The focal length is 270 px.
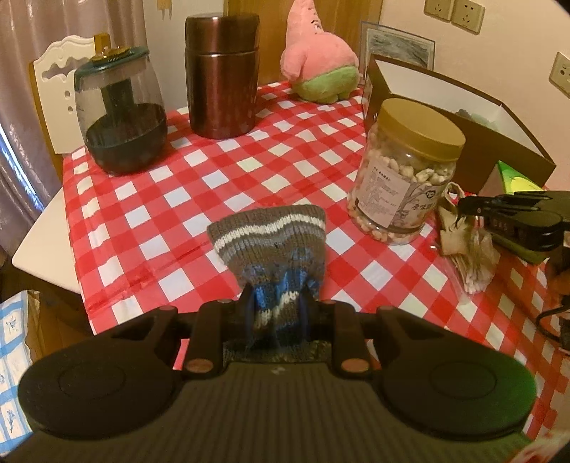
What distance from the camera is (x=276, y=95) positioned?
50.4 centimetres

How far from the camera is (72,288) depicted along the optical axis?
546mm

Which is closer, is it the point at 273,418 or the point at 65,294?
the point at 273,418

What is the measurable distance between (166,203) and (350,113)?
37.9 centimetres

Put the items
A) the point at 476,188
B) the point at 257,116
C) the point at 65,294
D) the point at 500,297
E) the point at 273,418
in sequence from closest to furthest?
the point at 273,418 < the point at 500,297 < the point at 476,188 < the point at 257,116 < the point at 65,294

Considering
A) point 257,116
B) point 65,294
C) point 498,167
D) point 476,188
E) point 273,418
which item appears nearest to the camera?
point 273,418

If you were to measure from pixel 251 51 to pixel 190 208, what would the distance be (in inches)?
9.29

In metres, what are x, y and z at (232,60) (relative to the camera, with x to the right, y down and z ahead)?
(-0.062, -0.226, 0.309)

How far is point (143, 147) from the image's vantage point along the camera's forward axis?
1.015 feet

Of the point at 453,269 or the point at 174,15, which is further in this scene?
the point at 174,15

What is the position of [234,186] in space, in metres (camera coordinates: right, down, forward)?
(-0.054, -0.049, 0.326)

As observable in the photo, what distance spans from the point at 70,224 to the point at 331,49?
513 mm

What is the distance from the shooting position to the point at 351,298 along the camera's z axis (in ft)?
0.786

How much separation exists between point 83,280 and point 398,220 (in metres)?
0.338

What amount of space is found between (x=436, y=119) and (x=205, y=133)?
0.324 meters

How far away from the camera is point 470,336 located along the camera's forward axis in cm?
20.9

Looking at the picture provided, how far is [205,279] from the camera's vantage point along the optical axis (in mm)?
241

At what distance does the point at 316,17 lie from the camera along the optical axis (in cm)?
43.1

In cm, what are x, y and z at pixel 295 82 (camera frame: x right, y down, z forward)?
(3.4, -27.7, 46.1)

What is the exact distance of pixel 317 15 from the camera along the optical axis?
0.432 metres

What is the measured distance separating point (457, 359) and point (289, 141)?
1.249 ft

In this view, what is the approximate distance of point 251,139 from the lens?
39.5 cm

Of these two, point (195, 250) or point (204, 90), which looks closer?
point (195, 250)
